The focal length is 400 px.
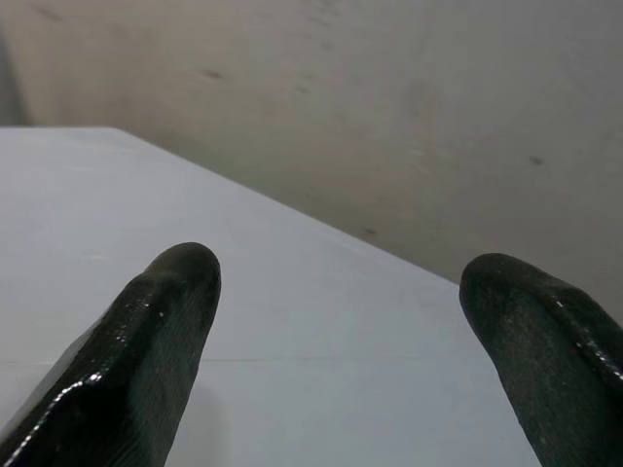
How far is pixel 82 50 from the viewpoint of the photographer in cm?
99.1

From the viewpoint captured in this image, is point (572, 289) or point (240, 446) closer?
point (572, 289)

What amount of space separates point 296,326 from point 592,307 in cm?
24.3

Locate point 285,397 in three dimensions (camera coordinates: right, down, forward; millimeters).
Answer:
(-17, 99, 236)

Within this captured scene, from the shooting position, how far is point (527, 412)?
0.252ft

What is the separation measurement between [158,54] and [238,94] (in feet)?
0.715

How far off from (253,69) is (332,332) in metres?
0.632

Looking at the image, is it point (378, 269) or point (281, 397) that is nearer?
point (281, 397)

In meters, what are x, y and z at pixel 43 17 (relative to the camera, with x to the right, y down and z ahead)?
(-0.726, -0.571, 1.058)

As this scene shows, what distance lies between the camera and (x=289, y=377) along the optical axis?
0.824 ft

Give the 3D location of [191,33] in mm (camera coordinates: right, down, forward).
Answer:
(-248, -399, 795)

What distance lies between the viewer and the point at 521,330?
7.8cm

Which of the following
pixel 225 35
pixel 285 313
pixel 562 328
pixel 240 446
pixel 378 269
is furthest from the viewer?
pixel 225 35

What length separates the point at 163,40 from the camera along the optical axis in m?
0.827

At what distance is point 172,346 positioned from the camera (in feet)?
0.232

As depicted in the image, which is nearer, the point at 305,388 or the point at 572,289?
the point at 572,289

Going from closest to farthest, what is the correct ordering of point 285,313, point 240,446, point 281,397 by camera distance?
point 240,446 < point 281,397 < point 285,313

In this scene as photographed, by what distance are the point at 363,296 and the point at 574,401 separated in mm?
287

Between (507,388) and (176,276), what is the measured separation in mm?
73

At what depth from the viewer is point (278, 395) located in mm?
236

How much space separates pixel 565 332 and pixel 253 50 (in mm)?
811

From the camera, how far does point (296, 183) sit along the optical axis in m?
0.798

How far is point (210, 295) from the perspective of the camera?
0.093m
